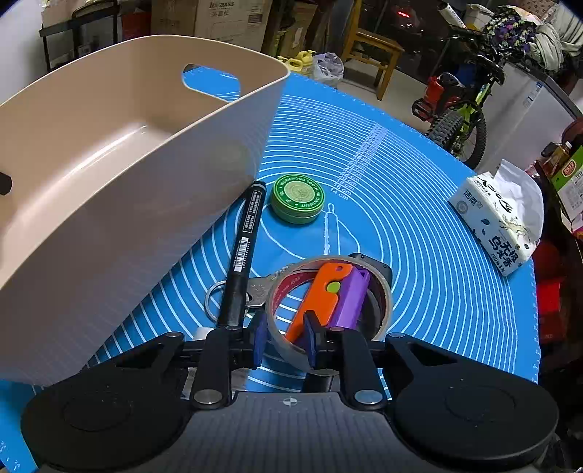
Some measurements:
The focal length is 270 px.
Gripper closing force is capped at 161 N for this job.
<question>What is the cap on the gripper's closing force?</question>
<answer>161 N</answer>
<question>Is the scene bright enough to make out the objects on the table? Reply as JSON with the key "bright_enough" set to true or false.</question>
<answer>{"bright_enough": true}</answer>
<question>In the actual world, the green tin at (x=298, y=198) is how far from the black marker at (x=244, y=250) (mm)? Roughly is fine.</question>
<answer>73</answer>
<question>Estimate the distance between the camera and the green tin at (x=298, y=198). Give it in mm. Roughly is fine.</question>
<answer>241</answer>
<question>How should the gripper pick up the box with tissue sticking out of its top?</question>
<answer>Grip it gently by its sides so the thin cardboard isn't crushed and the tissue isn't torn.</answer>
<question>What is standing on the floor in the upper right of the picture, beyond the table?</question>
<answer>It is a bicycle with a bright green frame.</answer>
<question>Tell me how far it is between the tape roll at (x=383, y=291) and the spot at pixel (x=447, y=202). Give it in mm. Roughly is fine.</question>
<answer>253</answer>
